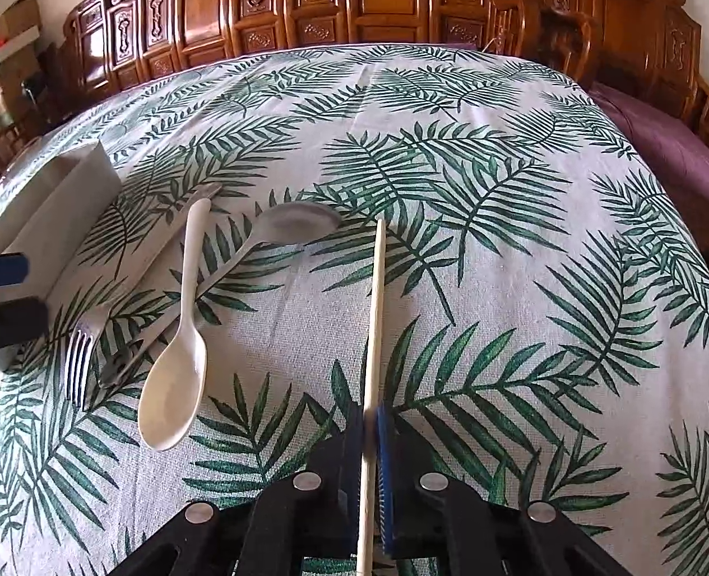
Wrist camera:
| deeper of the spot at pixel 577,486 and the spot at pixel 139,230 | The spot at pixel 139,230 |
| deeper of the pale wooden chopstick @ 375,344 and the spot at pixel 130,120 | The spot at pixel 130,120 |
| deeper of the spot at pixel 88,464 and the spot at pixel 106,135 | The spot at pixel 106,135 |
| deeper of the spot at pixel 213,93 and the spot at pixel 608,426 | The spot at pixel 213,93 |
